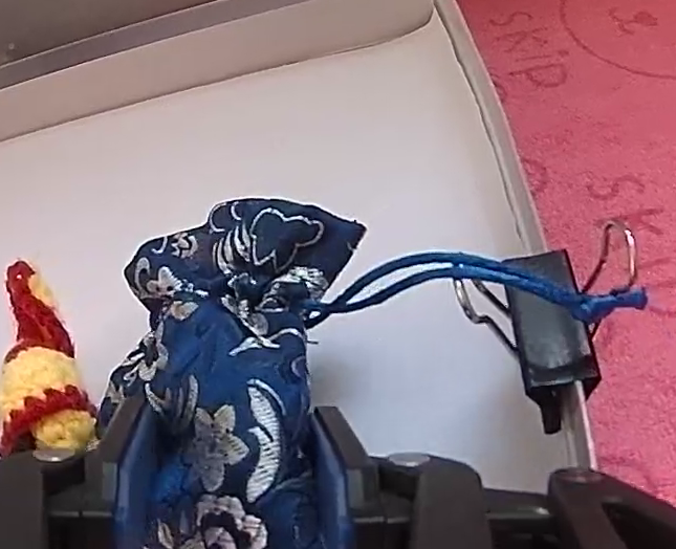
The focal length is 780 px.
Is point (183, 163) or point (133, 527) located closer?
point (133, 527)

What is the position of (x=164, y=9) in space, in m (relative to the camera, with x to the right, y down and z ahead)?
(-0.068, -0.107, 0.296)

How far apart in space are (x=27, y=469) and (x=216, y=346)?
0.050m

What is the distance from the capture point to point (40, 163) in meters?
0.288

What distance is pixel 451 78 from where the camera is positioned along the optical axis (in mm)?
256

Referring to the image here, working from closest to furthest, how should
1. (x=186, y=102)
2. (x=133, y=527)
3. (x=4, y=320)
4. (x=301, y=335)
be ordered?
(x=133, y=527) < (x=301, y=335) < (x=4, y=320) < (x=186, y=102)

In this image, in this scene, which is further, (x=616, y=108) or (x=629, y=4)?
(x=629, y=4)

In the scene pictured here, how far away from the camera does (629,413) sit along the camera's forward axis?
0.173m

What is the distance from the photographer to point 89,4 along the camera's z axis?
0.296 meters

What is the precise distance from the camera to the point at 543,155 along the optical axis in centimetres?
23.6

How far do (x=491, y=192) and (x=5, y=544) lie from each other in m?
0.170

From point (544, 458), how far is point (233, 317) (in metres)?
0.074

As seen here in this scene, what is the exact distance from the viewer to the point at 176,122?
28.2 cm

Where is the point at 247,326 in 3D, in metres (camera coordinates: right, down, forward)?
(-0.016, 0.009, 0.142)

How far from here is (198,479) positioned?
0.122 metres

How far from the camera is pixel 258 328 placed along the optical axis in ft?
0.466

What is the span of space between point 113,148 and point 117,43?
0.042 m

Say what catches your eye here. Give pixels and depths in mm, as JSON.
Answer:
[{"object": "black binder clip", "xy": [552, 344], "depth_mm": 147}, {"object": "blue floral drawstring pouch", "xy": [222, 408], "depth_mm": 127}]
